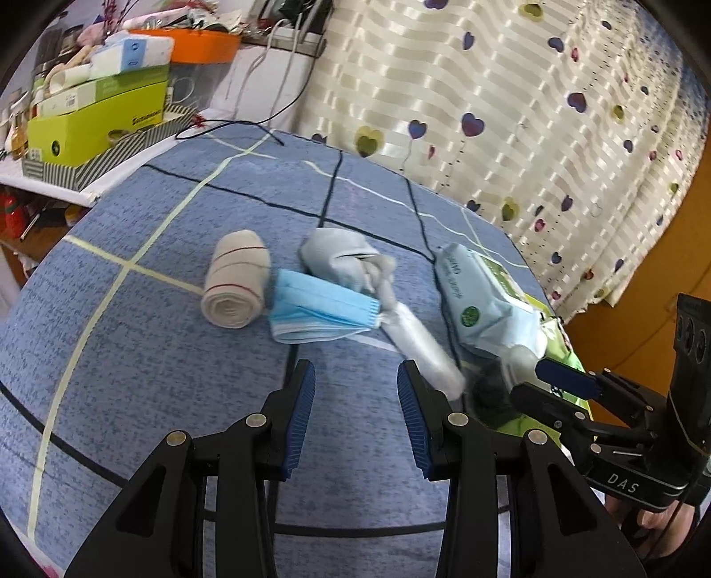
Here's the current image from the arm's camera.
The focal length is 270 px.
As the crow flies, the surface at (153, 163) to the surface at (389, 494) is 45.6cm.
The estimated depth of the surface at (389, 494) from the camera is 15.5cm.
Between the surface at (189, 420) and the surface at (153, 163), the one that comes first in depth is the surface at (189, 420).
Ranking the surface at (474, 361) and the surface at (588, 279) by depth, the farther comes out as the surface at (588, 279).
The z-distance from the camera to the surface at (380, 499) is 15.0cm.
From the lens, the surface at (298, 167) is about 40.4cm away.
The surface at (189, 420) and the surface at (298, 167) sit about 39.4cm from each other.
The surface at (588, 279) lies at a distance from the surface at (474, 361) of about 94.5cm.
